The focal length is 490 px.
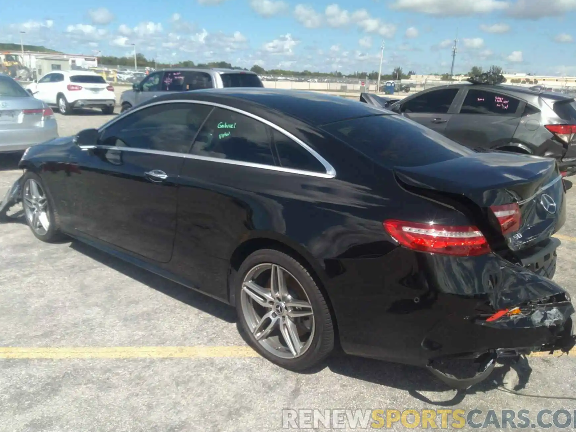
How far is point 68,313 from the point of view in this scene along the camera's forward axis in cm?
371

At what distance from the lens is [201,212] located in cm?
334

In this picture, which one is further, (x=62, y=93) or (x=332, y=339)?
(x=62, y=93)

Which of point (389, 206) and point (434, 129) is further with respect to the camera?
point (434, 129)

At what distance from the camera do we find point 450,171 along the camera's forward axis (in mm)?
2759

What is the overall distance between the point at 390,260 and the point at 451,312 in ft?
1.26

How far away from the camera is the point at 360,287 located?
2610 mm

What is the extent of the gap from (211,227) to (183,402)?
1.09 m

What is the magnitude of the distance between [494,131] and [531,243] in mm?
4969

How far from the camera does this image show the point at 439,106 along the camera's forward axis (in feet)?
27.0

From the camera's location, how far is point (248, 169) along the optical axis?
316cm

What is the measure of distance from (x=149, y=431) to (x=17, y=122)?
720 cm

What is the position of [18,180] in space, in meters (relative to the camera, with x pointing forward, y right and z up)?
(5.30, -2.88, 0.38)

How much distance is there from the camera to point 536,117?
6988 mm

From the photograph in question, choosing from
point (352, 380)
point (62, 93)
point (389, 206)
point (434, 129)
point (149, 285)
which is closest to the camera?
point (389, 206)

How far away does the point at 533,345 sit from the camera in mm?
2543

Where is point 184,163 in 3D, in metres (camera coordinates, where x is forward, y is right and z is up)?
(3.52, -0.73, 0.38)

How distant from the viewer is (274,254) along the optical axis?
293 centimetres

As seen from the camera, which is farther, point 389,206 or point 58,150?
point 58,150

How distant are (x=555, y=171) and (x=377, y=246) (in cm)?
165

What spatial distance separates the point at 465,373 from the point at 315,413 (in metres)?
0.82

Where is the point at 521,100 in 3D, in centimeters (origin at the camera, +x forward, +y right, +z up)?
(717, 342, 169)

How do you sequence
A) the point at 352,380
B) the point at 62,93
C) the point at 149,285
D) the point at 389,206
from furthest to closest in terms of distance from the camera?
the point at 62,93
the point at 149,285
the point at 352,380
the point at 389,206
